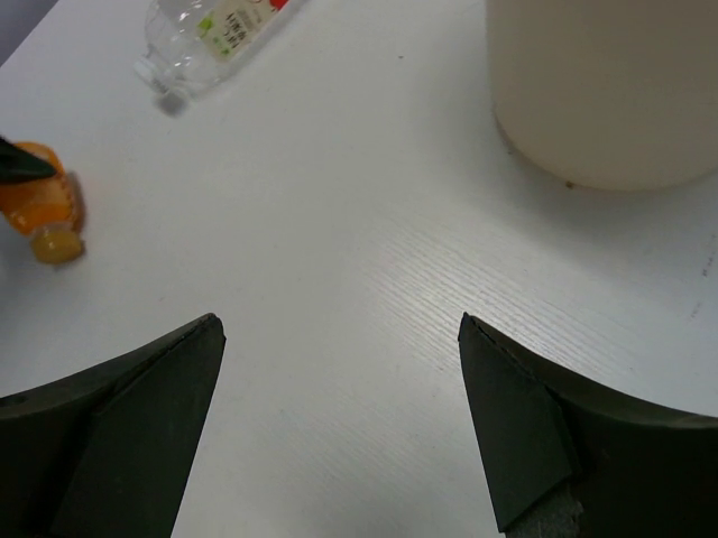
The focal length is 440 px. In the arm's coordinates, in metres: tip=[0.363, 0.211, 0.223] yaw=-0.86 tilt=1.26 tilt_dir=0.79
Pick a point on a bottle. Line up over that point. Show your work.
Bottle: pixel (40, 207)
Where the gripper would land: (413, 389)
Offset right in the picture ≈ -0.352 m
Offset up in the picture ≈ 0.171 m
Picture right, in the arm's axes = (cos(yaw), sin(yaw)) = (cos(-0.86), sin(-0.86)) = (0.652, -0.758)
Picture up, in the arm's axes = (-sin(yaw), cos(yaw)) = (0.758, 0.652)
Move = offset right * picture right + offset up * picture up = -0.352 * (0.652, -0.758) + 0.171 * (0.758, 0.652) = (-0.100, 0.378) m
New position = tip + move = (0.363, 0.211) + (-0.100, 0.378) = (0.263, 0.589) m
Distance to move = sqrt((-0.100)^2 + 0.378^2) = 0.391 m
Already lined up (within 0.02 m)? 0.391 >= 0.02, so no
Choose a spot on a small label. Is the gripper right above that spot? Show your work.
Small label: pixel (228, 28)
Where the gripper would land: (413, 389)
Offset right in the picture ≈ -0.168 m
Offset up in the picture ≈ 0.349 m
Picture right, in the arm's axes = (cos(yaw), sin(yaw)) = (cos(-0.86), sin(-0.86)) = (0.652, -0.758)
Picture up, in the arm's axes = (-sin(yaw), cos(yaw)) = (0.758, 0.652)
Move = offset right * picture right + offset up * picture up = -0.168 * (0.652, -0.758) + 0.349 * (0.758, 0.652) = (0.155, 0.355) m
New position = tip + move = (0.363, 0.211) + (0.155, 0.355) = (0.518, 0.566) m
Distance to move = sqrt(0.155^2 + 0.355^2) = 0.387 m
Lined up (within 0.02 m)? 0.387 >= 0.02, so no
